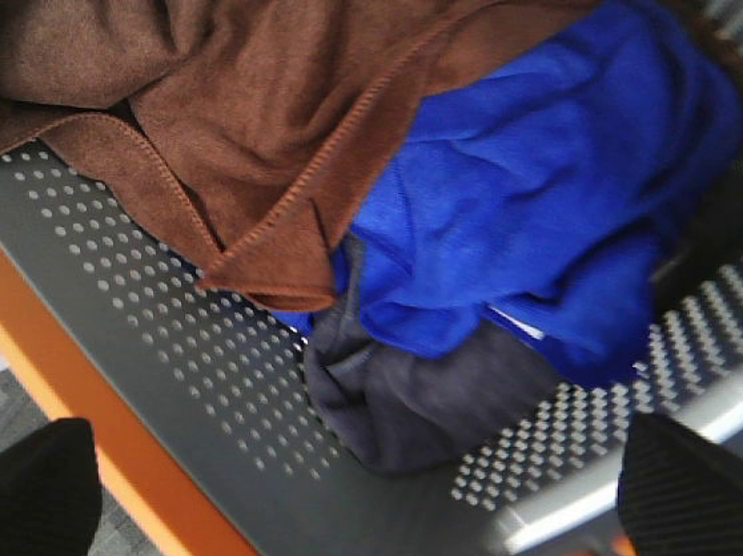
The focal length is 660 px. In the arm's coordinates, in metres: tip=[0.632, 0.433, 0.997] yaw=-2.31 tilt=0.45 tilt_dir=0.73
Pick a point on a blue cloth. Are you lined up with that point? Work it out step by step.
Blue cloth: at (535, 200)
Where the gripper would land: (537, 247)
Error right in the picture ≈ -0.003 m
Error up in the picture ≈ 0.019 m
Picture right, in the arm's axes = (cos(yaw), sin(yaw)) = (cos(-2.31), sin(-2.31)) = (-0.674, -0.739)
Picture up, in the arm's axes = (-sin(yaw), cos(yaw)) = (0.739, -0.674)
Move = error right × picture right + error up × picture up = -0.003 × (-0.674, -0.739) + 0.019 × (0.739, -0.674) = (0.016, -0.011) m
Goal = tip + move = (0.632, 0.433) + (0.016, -0.011) = (0.648, 0.422) m
Distance to move = √(0.016² + (-0.011)²) = 0.019 m
Lined up (within 0.02 m)? 0.019 < 0.02, so yes
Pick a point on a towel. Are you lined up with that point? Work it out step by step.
Towel: at (244, 108)
Where the gripper would land: (537, 247)
Error right in the picture ≈ -0.135 m
Error up in the picture ≈ 0.052 m
Picture right, in the arm's axes = (cos(yaw), sin(yaw)) = (cos(-2.31), sin(-2.31)) = (-0.674, -0.739)
Picture up, in the arm's axes = (-sin(yaw), cos(yaw)) = (0.739, -0.674)
Move = error right × picture right + error up × picture up = -0.135 × (-0.674, -0.739) + 0.052 × (0.739, -0.674) = (0.129, 0.065) m
Goal = tip + move = (0.632, 0.433) + (0.129, 0.065) = (0.761, 0.498) m
Distance to move = √(0.129² + 0.065²) = 0.144 m
Lined up (within 0.02 m)? 0.144 ≥ 0.02, so no
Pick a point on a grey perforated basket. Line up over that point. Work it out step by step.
Grey perforated basket: at (177, 346)
Where the gripper would land: (537, 247)
Error right in the picture ≈ -0.144 m
Error up in the picture ≈ -0.050 m
Picture right, in the arm's axes = (cos(yaw), sin(yaw)) = (cos(-2.31), sin(-2.31)) = (-0.674, -0.739)
Picture up, in the arm's axes = (-sin(yaw), cos(yaw)) = (0.739, -0.674)
Move = error right × picture right + error up × picture up = -0.144 × (-0.674, -0.739) + (-0.050) × (0.739, -0.674) = (0.060, 0.140) m
Goal = tip + move = (0.632, 0.433) + (0.060, 0.140) = (0.692, 0.573) m
Distance to move = √(0.060² + 0.140²) = 0.152 m
Lined up before moving (within 0.02 m)? 0.152 ≥ 0.02, so no
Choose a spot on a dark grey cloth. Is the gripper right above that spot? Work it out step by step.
Dark grey cloth: at (416, 401)
Where the gripper would land: (537, 247)
Error right in the picture ≈ -0.049 m
Error up in the picture ≈ -0.083 m
Picture right, in the arm's axes = (cos(yaw), sin(yaw)) = (cos(-2.31), sin(-2.31)) = (-0.674, -0.739)
Picture up, in the arm's axes = (-sin(yaw), cos(yaw)) = (0.739, -0.674)
Move = error right × picture right + error up × picture up = -0.049 × (-0.674, -0.739) + (-0.083) × (0.739, -0.674) = (-0.028, 0.092) m
Goal = tip + move = (0.632, 0.433) + (-0.028, 0.092) = (0.604, 0.525) m
Distance to move = √((-0.028)² + 0.092²) = 0.096 m
Lined up (within 0.02 m)? 0.096 ≥ 0.02, so no
